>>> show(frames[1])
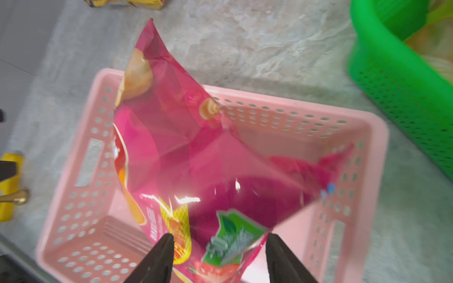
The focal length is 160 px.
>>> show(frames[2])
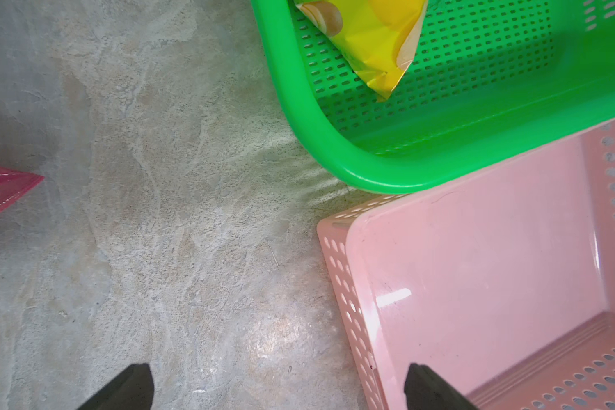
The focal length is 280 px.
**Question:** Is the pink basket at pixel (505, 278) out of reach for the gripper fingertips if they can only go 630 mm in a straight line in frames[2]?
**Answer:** No.

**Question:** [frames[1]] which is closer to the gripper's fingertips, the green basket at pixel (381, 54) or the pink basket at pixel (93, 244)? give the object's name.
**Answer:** The green basket.

